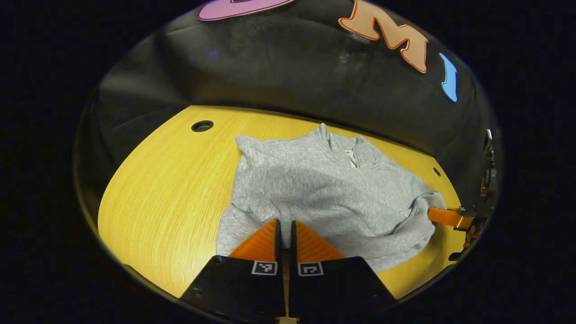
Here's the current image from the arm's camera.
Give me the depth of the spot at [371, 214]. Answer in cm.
15.7 centimetres or so.

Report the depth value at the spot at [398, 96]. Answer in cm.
It's 26.8 centimetres away.

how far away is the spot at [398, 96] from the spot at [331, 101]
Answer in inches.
Close to 8.1 inches.

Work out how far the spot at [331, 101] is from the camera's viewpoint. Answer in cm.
The camera is 32.2 centimetres from the spot at [331, 101].

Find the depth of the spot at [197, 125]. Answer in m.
0.264 metres.

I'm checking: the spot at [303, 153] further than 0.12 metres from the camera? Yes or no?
yes

